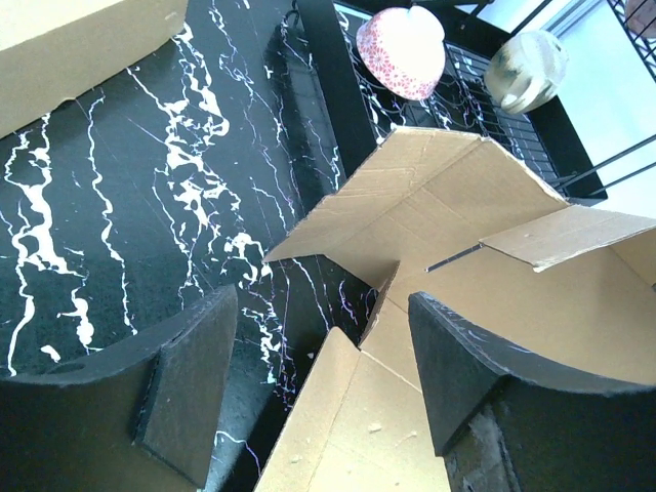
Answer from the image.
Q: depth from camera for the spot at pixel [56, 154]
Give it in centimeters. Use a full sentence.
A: In this image, the depth of the spot at pixel [56, 154] is roughly 26.8cm.
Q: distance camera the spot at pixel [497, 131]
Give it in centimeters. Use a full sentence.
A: The spot at pixel [497, 131] is at a depth of 60.3cm.
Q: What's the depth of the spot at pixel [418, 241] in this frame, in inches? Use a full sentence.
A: The spot at pixel [418, 241] is at a depth of 11.4in.
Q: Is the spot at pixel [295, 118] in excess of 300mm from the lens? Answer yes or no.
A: Yes
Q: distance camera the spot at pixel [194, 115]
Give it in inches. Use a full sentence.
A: Seen from the camera, the spot at pixel [194, 115] lies at a depth of 13.3in.
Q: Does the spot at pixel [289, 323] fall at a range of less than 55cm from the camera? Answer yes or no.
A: Yes
